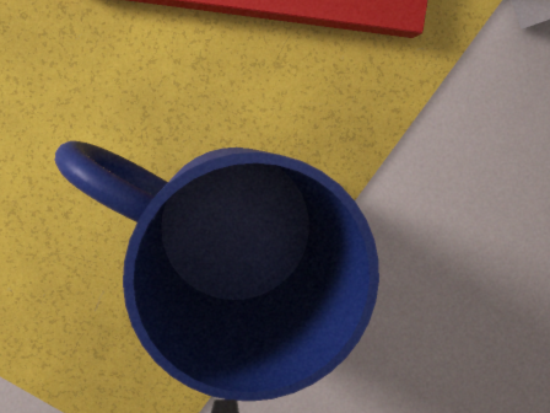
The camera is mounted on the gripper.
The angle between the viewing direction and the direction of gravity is 11 degrees.
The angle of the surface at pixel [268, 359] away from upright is 0 degrees.
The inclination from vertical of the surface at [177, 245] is 90 degrees.
